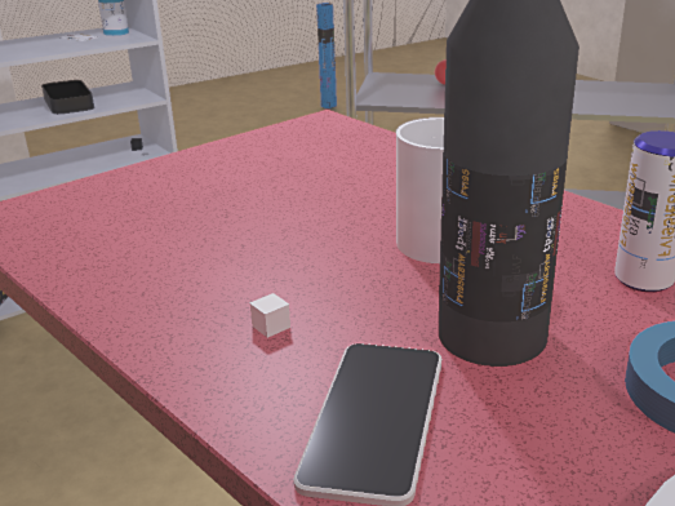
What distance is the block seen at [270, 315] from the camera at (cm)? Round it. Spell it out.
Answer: sixty-two centimetres
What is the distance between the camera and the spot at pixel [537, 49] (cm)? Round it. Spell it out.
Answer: forty-seven centimetres
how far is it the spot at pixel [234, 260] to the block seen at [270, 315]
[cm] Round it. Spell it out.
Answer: fourteen centimetres
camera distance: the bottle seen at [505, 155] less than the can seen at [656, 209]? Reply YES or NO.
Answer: YES
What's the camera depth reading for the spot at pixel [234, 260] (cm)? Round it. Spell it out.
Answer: seventy-four centimetres
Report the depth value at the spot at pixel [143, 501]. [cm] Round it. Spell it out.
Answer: one hundred fifty-two centimetres
